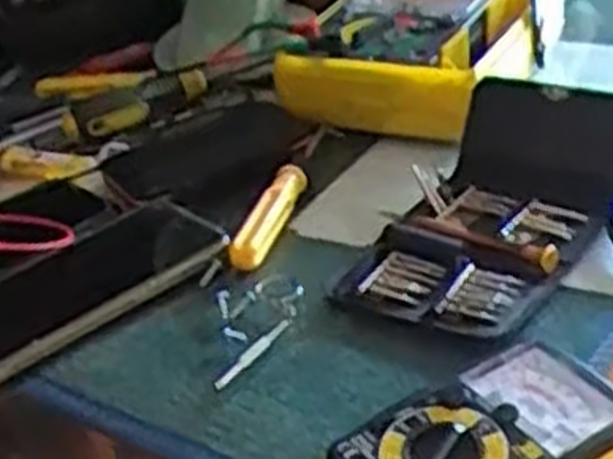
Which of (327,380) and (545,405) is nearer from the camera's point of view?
(545,405)

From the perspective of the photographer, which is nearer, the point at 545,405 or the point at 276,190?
the point at 545,405

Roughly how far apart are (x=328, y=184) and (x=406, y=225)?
3.69 inches

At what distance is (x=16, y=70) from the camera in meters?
0.832

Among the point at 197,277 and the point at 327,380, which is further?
the point at 197,277

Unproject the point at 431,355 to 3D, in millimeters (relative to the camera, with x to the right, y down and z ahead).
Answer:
(58, 58, 519)

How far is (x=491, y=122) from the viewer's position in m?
0.655

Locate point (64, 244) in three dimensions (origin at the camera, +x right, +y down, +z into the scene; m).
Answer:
(-0.133, 0.008, 0.615)

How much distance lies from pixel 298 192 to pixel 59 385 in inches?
7.26

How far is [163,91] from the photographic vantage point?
0.756 metres

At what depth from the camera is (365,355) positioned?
53.3 centimetres

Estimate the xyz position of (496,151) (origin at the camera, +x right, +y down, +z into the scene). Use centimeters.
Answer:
(11.3, -4.7, 66.4)

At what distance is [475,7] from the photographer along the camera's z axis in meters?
0.753

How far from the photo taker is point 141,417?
1.694 ft

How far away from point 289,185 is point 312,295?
93 millimetres

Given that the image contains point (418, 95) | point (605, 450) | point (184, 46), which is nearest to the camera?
point (605, 450)

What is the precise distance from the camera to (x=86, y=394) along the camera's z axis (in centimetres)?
53.4

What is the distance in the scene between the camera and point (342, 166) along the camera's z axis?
0.699 metres

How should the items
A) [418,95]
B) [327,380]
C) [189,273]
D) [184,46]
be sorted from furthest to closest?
1. [184,46]
2. [418,95]
3. [189,273]
4. [327,380]

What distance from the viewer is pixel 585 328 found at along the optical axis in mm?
533

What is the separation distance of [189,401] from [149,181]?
0.560 feet

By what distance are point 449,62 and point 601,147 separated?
106mm

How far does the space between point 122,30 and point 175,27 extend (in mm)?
46
